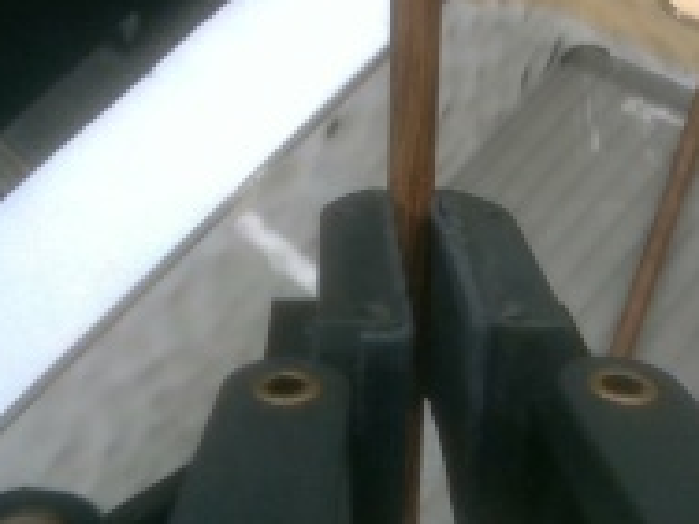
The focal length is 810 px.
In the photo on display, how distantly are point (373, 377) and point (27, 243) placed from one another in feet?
0.971

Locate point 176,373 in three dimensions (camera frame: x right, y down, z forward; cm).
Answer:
(-5.1, 3.3, 24.2)

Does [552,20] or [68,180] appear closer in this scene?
[552,20]

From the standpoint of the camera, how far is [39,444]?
0.214m

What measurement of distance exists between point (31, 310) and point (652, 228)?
233 millimetres

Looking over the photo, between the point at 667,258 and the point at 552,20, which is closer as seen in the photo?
the point at 667,258

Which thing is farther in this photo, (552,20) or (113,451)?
(552,20)

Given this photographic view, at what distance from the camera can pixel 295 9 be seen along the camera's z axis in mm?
374

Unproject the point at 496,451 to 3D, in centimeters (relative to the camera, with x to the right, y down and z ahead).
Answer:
(1.4, 1.8, 7.8)

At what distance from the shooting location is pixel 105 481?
0.800 feet

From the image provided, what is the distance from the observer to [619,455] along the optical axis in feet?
0.204

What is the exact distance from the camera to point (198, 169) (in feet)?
1.113

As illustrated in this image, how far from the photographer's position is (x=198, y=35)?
0.381m

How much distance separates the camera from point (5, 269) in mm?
333

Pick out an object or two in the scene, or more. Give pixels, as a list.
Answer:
- chopstick [414, 35]

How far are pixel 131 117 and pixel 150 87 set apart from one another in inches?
0.69

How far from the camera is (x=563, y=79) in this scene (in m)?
0.305

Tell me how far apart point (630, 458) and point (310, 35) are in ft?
1.070
